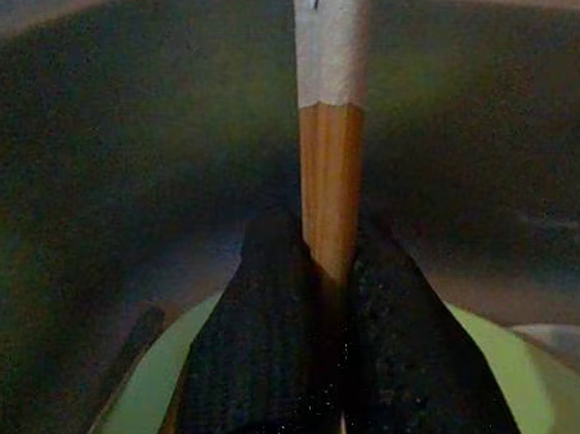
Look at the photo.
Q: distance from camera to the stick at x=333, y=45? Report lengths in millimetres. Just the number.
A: 77
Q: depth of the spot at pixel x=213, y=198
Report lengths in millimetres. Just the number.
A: 274
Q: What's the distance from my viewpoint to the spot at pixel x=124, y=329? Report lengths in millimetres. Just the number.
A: 253
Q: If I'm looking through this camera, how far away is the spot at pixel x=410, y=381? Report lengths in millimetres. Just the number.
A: 62
